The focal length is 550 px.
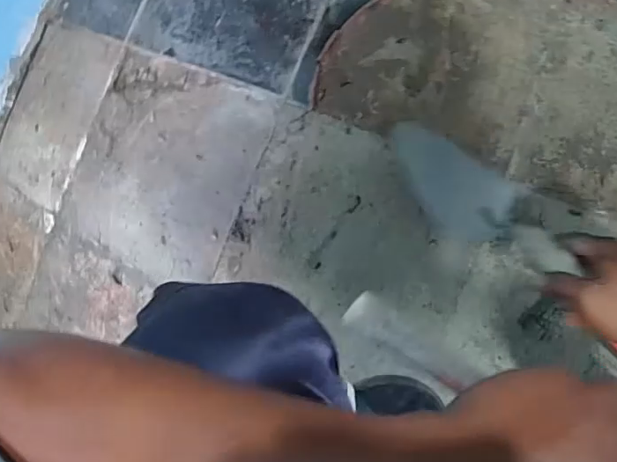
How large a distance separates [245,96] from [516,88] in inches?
14.50

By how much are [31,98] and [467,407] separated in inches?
36.83

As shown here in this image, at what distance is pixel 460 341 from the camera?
63.6 centimetres

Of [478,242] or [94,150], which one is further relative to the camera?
[94,150]

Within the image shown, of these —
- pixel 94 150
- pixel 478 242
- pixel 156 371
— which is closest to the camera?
pixel 156 371

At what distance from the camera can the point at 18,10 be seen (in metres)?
0.807

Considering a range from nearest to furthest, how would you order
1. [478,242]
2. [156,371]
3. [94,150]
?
[156,371] → [478,242] → [94,150]

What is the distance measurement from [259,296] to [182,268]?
435 mm

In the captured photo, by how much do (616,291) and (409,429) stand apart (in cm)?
31.0

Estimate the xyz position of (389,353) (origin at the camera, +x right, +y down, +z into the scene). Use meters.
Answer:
(0.037, 0.057, 0.243)

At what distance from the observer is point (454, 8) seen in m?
0.654

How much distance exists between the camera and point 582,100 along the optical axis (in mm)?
605

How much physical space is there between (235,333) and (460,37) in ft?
1.700

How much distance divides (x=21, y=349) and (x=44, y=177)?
714 mm

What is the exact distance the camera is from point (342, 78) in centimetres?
69.9

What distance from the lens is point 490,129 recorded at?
0.640 metres

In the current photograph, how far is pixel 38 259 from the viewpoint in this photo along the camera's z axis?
0.851m

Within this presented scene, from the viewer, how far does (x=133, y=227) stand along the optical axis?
0.790m

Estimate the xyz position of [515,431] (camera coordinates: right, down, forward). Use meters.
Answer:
(0.078, 0.078, 0.186)

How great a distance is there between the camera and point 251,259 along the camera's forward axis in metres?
0.727

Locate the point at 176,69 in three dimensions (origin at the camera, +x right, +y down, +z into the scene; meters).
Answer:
(-0.202, -0.242, 0.786)
